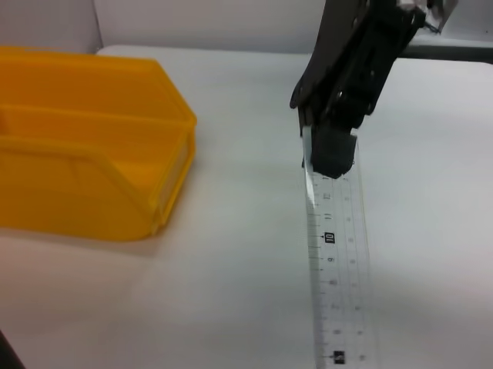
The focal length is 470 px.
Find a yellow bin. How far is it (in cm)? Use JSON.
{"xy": [62, 161], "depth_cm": 35.7}
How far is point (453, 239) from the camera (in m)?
0.421
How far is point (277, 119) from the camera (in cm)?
57.0
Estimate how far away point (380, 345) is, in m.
0.344
